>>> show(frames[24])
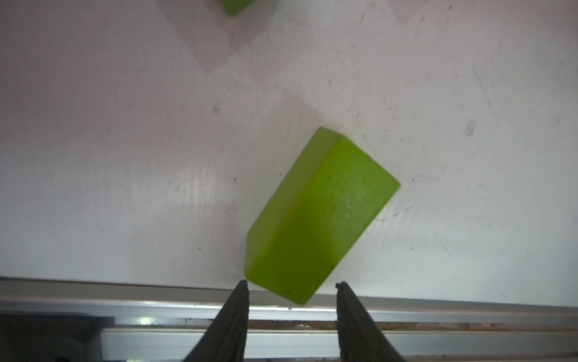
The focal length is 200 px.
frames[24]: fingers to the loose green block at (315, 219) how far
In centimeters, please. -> about 4.2 cm
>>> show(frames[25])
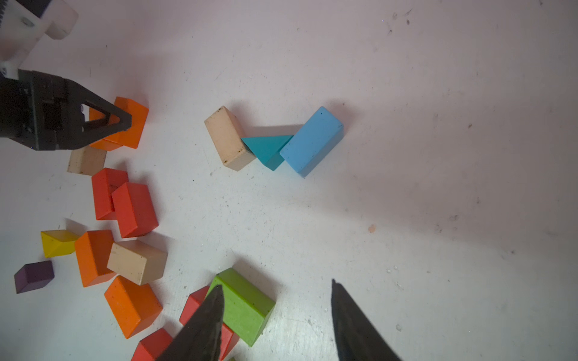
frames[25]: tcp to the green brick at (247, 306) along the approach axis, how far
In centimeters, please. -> about 5.5 cm
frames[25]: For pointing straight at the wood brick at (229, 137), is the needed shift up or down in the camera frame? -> up
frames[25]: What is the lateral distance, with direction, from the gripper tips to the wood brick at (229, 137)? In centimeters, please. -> 5.6 cm to the left
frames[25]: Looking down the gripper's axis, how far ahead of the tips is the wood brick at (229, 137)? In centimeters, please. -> about 14.9 cm
